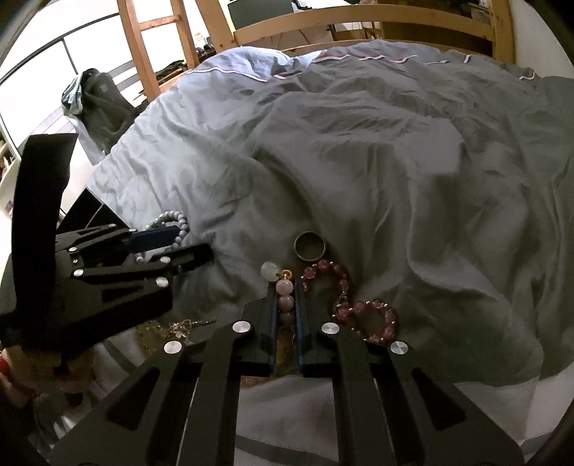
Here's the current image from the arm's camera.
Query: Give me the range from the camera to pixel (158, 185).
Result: 24.3 cm
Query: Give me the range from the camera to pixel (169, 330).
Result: 13.5 cm
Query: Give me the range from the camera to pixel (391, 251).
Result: 11.7 cm
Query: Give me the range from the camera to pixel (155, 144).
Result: 30.4 cm
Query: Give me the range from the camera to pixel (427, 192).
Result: 9.3 cm
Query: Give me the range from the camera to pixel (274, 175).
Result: 16.9 cm
